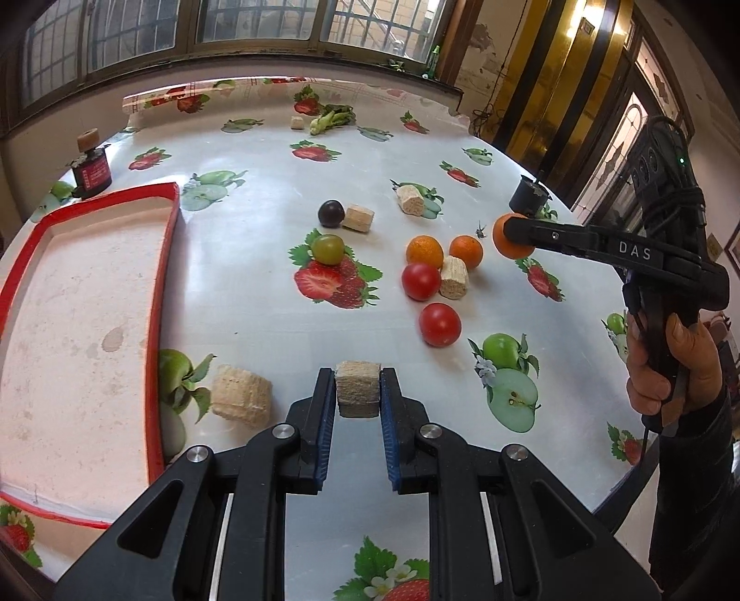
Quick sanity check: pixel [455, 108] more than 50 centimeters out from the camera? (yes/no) Yes.
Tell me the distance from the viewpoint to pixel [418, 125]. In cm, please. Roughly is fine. About 62 centimeters.
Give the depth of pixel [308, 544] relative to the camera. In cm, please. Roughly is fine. About 11 centimeters.
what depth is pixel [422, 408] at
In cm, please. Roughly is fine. About 10 centimeters.
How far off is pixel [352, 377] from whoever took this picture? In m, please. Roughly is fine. About 0.11 meters.
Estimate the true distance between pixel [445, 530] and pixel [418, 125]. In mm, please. About 780 millimeters.
